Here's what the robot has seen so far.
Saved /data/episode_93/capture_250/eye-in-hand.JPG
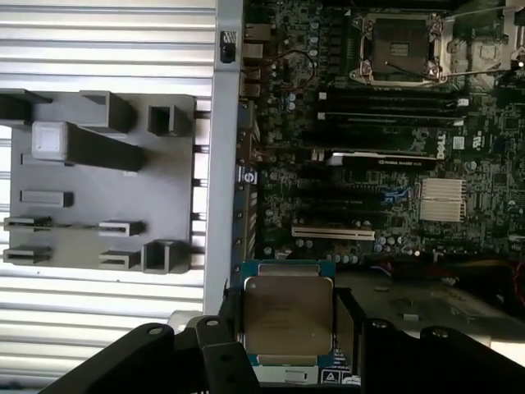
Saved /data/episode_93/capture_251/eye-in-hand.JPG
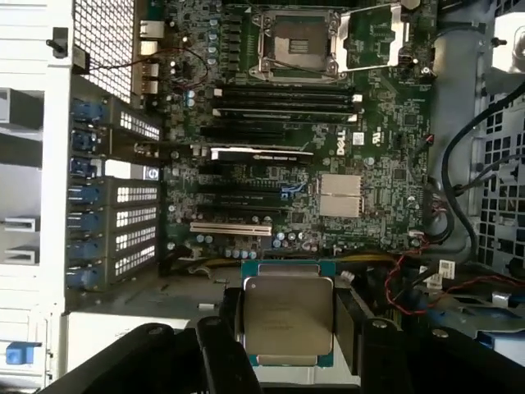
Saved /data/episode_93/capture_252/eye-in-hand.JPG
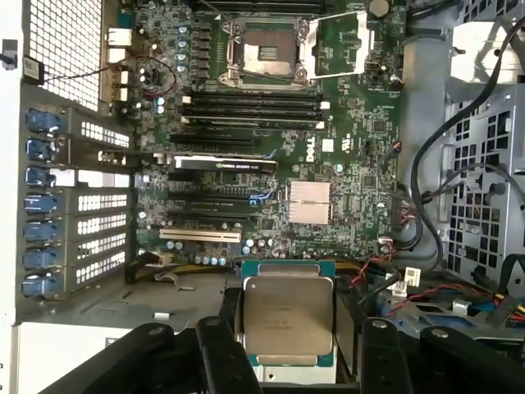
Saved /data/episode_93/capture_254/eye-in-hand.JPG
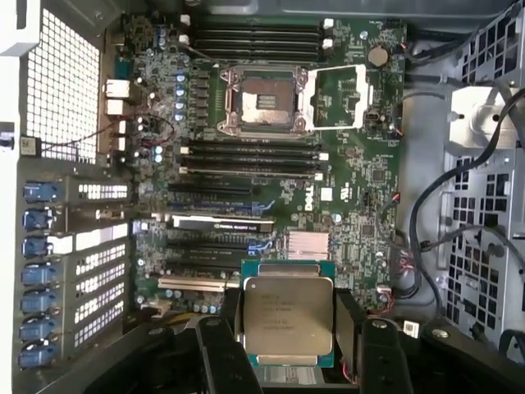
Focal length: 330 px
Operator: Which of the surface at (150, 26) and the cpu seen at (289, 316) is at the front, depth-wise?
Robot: cpu seen at (289, 316)
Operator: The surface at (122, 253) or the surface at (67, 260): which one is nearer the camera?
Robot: surface at (67, 260)
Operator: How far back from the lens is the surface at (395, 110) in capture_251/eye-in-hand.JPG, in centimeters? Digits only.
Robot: 34.4
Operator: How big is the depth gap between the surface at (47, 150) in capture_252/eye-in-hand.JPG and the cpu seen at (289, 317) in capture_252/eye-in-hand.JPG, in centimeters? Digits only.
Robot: 8.6
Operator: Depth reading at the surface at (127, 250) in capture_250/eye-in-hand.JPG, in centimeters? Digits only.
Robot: 37.9
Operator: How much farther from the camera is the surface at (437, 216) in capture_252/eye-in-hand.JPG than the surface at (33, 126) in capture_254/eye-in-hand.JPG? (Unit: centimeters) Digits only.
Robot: 12.7
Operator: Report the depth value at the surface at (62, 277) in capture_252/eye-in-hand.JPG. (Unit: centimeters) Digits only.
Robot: 24.9
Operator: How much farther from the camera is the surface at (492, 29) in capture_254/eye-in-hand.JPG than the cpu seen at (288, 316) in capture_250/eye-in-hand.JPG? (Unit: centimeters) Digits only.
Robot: 13.8
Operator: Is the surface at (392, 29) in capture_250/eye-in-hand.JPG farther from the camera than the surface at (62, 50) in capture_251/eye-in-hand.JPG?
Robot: yep
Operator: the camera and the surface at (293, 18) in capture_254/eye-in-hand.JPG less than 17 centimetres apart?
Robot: nope
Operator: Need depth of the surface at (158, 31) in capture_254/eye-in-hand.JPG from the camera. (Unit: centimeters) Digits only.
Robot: 34.7
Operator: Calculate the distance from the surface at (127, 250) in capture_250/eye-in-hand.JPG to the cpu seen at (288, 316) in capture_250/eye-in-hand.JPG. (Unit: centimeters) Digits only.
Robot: 28.1
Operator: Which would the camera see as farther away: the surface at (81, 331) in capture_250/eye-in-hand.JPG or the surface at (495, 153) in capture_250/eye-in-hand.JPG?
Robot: surface at (81, 331) in capture_250/eye-in-hand.JPG
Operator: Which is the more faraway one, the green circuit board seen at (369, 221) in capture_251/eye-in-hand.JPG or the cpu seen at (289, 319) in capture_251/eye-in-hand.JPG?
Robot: green circuit board
